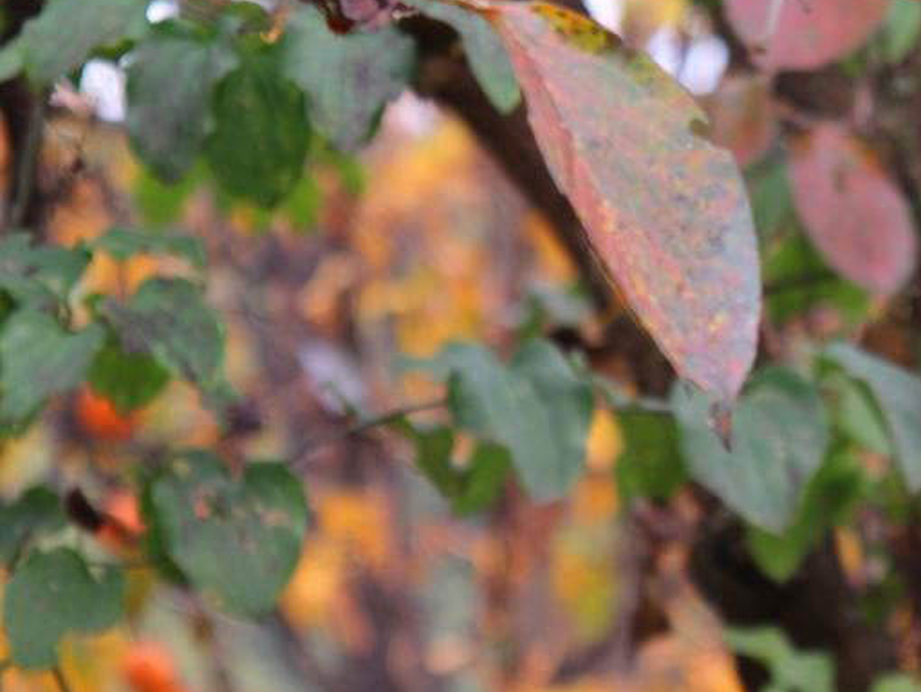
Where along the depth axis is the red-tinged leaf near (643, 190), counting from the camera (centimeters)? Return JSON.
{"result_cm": 91.5}
